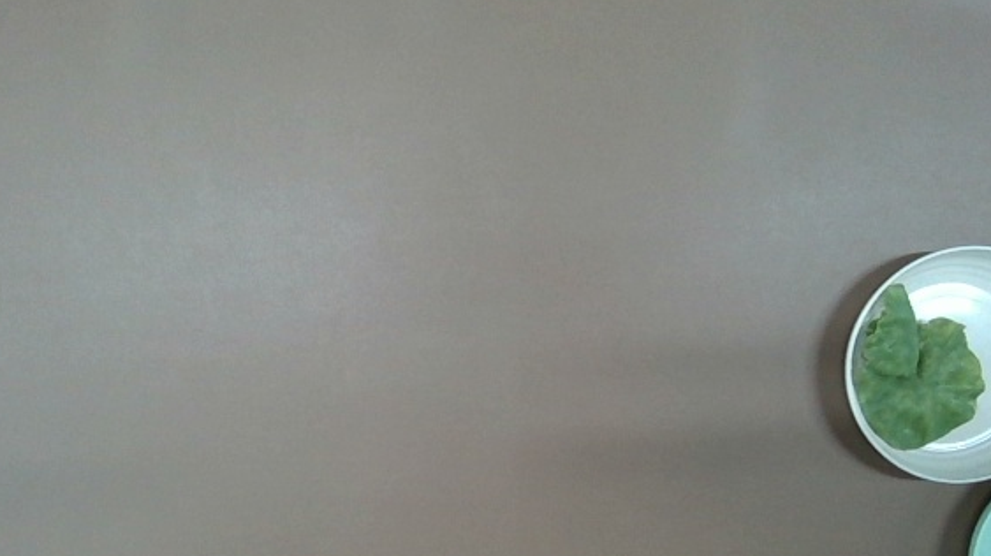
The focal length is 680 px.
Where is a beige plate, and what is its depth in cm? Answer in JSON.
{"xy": [988, 287], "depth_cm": 56.7}
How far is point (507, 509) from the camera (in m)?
0.602
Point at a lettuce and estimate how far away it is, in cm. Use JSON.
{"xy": [917, 373], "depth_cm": 56.9}
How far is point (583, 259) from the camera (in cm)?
58.1
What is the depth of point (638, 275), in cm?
58.1
